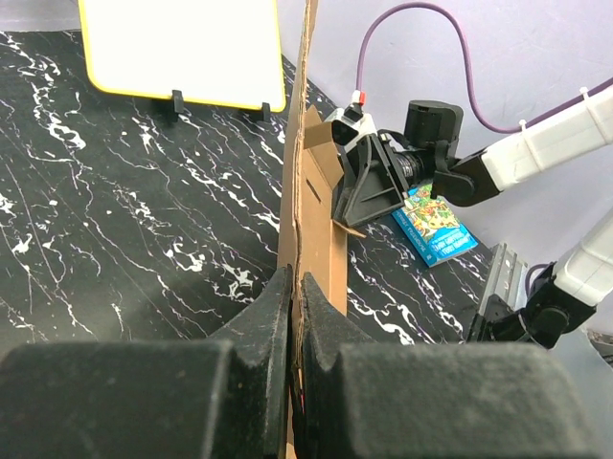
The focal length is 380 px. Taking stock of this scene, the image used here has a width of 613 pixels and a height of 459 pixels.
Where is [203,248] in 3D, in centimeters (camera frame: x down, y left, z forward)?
(1.8, 10.5, 41.2)

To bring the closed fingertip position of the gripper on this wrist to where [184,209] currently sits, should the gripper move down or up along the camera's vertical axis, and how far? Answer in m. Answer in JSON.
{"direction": "up", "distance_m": 0.044}

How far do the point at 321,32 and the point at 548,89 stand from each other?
18.09 inches

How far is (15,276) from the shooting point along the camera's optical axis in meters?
0.303

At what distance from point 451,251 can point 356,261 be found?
0.648ft

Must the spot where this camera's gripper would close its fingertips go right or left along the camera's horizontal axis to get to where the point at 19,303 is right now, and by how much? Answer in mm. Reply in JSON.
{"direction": "left", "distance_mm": 219}

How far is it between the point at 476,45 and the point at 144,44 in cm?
56.5

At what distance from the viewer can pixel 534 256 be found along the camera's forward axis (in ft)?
2.533

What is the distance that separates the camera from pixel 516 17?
2.061ft

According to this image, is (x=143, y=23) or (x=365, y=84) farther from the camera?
(x=365, y=84)

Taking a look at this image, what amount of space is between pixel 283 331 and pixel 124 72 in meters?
0.478

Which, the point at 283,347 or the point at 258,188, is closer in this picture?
the point at 283,347

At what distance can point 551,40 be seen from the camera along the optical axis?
61.7 cm

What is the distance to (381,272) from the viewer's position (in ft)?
1.774

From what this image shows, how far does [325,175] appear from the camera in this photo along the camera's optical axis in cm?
40.7

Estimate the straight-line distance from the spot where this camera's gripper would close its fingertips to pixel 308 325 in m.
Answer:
0.060

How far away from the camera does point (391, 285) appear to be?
1.748 feet

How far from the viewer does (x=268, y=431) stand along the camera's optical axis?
0.063 metres

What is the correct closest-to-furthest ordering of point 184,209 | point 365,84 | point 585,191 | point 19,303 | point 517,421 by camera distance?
point 517,421 < point 19,303 < point 184,209 < point 585,191 < point 365,84

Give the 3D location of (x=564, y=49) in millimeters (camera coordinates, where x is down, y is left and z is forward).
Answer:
(-302, -438, 613)

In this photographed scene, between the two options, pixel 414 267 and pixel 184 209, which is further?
pixel 414 267

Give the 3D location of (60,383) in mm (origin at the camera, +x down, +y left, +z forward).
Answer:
(13, 20, 31)

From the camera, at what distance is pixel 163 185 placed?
1.433 ft

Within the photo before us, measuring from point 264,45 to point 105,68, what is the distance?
260 millimetres

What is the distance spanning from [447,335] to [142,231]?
0.426 meters

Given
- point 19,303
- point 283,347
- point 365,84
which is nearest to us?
point 283,347

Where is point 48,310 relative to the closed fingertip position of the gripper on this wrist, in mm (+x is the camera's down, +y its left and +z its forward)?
(45, 201, 151)
